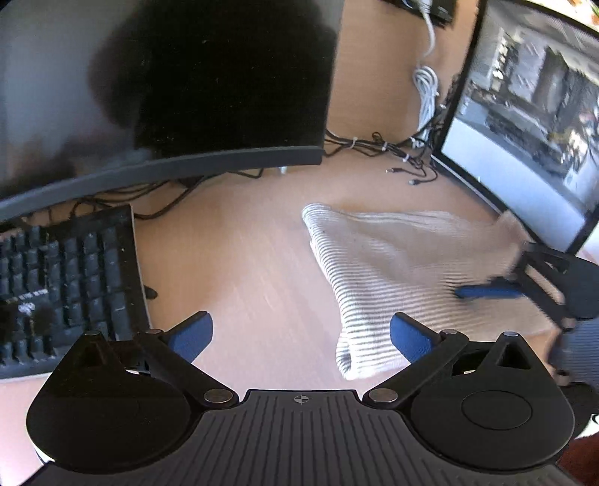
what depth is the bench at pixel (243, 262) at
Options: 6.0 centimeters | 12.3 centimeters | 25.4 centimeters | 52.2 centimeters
25.4 centimeters
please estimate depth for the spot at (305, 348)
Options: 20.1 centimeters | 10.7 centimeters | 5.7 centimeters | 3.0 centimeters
20.1 centimeters
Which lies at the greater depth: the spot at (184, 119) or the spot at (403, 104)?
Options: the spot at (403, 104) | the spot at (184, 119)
the spot at (403, 104)
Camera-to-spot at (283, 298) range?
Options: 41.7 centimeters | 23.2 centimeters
23.2 centimeters
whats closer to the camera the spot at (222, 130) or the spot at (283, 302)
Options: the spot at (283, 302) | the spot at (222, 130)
the spot at (222, 130)
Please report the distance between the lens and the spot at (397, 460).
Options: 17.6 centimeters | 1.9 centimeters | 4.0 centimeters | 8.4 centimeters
4.0 centimeters
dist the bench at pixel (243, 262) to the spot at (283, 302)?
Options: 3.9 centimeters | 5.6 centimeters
5.6 centimeters
